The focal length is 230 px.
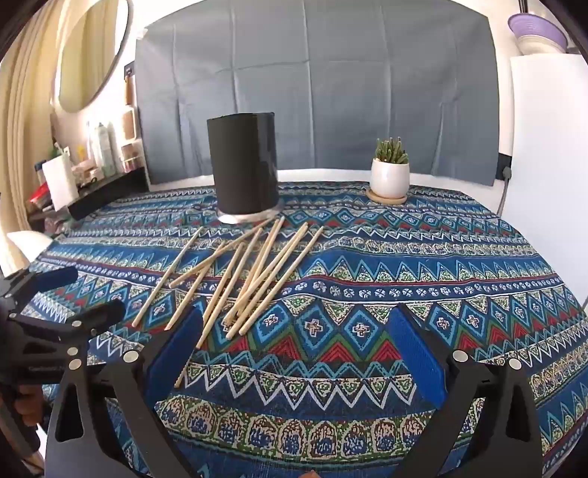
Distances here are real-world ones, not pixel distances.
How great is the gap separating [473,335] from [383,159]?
343mm

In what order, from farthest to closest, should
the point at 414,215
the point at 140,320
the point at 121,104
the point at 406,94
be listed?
the point at 121,104 → the point at 406,94 → the point at 414,215 → the point at 140,320

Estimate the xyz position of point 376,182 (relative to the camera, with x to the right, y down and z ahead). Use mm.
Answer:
(152, -104, 398)

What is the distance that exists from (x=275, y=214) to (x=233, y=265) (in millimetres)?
141

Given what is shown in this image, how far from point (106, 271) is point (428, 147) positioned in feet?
2.48

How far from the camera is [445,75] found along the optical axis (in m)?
0.41

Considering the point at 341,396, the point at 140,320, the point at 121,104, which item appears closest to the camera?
the point at 341,396

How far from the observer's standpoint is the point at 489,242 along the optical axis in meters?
0.26

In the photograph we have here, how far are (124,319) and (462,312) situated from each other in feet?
1.06

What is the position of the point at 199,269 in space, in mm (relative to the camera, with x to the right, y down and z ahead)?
(-103, 32, 234)

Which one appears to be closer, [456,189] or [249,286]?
[249,286]

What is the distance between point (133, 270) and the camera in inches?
9.46

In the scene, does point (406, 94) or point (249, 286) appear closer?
point (249, 286)

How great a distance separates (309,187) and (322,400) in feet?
1.36

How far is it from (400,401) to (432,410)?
24 millimetres

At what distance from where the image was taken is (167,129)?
1.957ft

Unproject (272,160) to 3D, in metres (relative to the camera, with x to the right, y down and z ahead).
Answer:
(-0.033, -0.121, 0.342)

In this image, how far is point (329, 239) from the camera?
287mm

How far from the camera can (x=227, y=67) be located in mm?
488

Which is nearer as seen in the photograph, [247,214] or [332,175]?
[247,214]

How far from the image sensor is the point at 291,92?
1.679 feet

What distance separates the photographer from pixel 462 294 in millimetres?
182

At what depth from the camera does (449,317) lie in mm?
160
